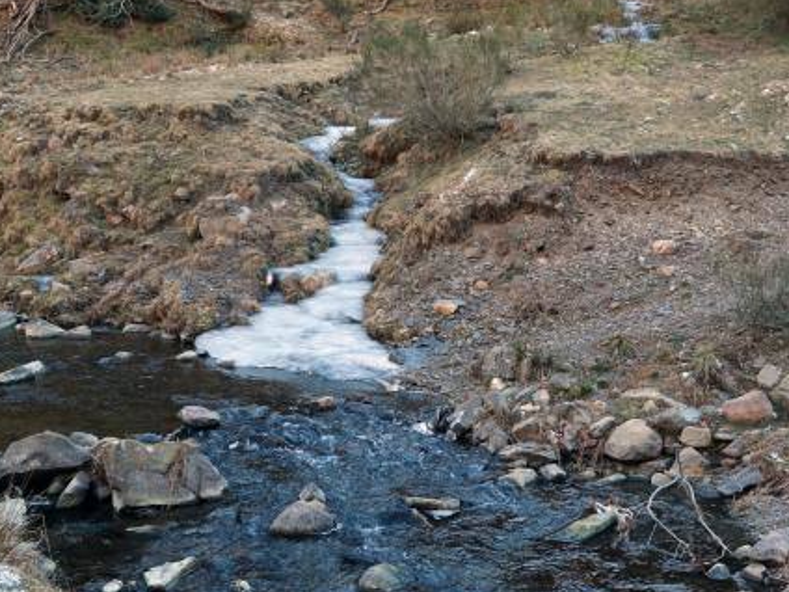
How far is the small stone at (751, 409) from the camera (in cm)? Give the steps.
Opposite edges: (720, 409), (774, 409)
Physical span ≈ 34.6 cm
Span in the image = 774 - 720 = 54 px
Focal length ≈ 1050 px
Distance = focal length × physical span / span in the image = 1050 × 34.6 / 54 = 672.8 cm
